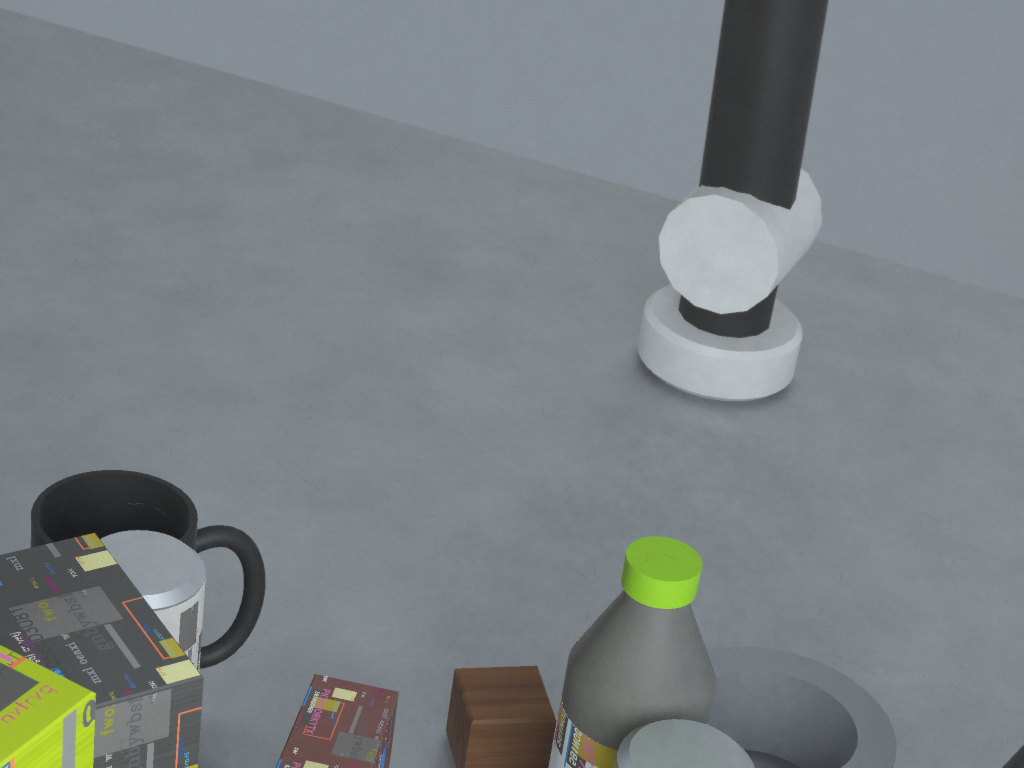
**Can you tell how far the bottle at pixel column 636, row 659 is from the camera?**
Approximately 0.84 meters.

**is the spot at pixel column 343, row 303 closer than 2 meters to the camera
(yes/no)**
Yes.

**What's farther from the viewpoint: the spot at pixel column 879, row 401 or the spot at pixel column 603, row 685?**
The spot at pixel column 879, row 401.

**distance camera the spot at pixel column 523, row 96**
Approximately 3.69 meters.

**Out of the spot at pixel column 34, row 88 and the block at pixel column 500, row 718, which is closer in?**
The block at pixel column 500, row 718.

